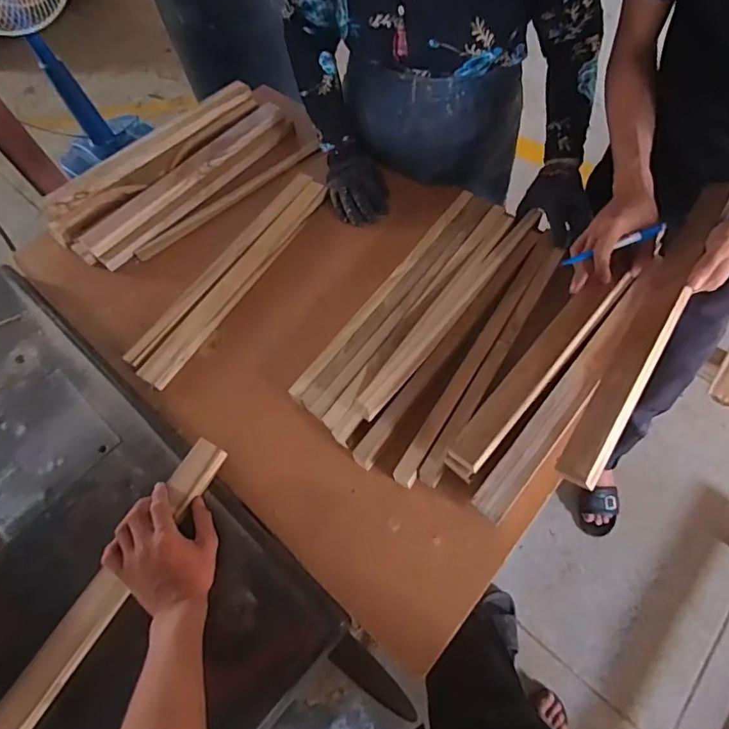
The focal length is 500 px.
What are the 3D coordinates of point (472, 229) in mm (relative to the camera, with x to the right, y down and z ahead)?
(185, -231, 834)

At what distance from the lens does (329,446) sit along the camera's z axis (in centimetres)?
73.3

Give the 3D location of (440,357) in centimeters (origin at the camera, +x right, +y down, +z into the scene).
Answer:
(11.2, -1.1, 73.1)

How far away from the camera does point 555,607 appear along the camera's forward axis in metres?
1.300

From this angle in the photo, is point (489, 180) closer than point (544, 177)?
No

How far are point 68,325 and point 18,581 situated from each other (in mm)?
381

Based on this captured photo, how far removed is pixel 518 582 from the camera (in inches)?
51.71

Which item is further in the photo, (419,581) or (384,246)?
(384,246)

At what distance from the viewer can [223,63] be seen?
1.576 metres

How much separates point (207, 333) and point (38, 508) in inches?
13.06

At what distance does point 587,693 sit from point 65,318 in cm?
139.0

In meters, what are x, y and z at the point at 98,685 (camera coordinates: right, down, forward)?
(-0.312, 0.377, 0.631)

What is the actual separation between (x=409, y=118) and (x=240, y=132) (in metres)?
0.371

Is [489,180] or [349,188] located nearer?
[349,188]

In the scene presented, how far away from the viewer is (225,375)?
812mm

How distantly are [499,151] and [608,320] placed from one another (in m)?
0.488

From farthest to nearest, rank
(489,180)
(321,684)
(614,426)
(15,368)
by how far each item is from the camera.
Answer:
1. (489,180)
2. (15,368)
3. (321,684)
4. (614,426)

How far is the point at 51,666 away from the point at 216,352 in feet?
1.439

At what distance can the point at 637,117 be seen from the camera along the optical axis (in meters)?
0.679

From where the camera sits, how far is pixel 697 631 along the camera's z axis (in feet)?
4.134

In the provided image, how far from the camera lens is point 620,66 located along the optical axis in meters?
0.678

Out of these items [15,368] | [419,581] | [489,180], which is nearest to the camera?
[419,581]

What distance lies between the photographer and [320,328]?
837mm
